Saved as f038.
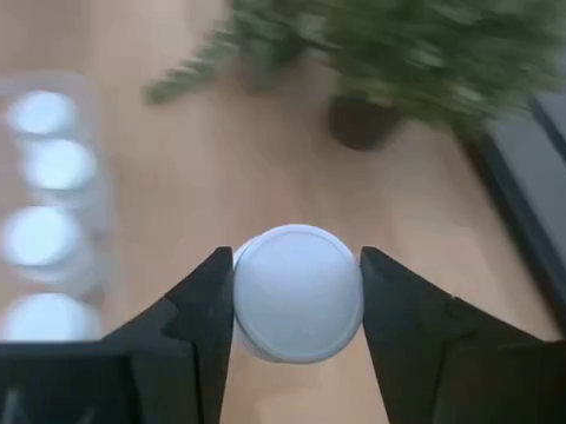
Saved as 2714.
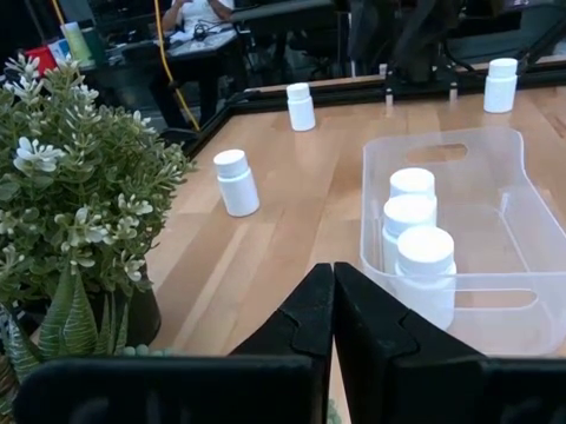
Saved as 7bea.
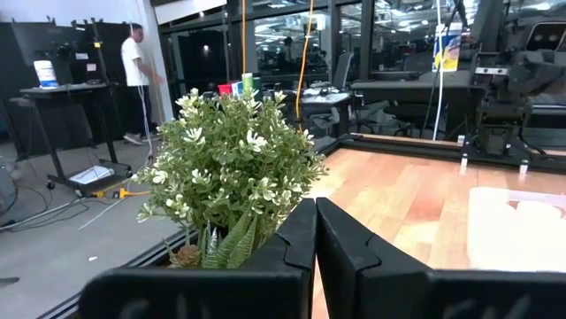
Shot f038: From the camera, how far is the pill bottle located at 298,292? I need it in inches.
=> 3.7 in or so.
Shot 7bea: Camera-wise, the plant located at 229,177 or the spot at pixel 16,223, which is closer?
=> Pretty sure it's the plant located at 229,177.
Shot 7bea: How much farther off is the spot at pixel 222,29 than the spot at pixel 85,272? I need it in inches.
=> Around 97.2 in deeper.
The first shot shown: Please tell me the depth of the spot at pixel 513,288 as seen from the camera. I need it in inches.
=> It's about 12.8 in away.
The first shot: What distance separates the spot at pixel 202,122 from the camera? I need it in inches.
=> About 13.4 in.
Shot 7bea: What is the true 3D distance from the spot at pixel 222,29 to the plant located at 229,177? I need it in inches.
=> My estimate is 171.3 in.
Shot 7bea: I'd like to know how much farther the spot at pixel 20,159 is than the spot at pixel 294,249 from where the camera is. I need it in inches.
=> It's 131.1 in farther away.
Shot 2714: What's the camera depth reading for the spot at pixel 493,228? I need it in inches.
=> Depth: 14.2 in.
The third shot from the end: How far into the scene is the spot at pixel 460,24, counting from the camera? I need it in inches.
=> The depth is 7.8 in.
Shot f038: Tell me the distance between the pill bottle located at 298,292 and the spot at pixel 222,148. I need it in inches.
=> Estimated: 10.0 in.
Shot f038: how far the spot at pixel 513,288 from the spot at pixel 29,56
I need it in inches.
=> approx 18.6 in
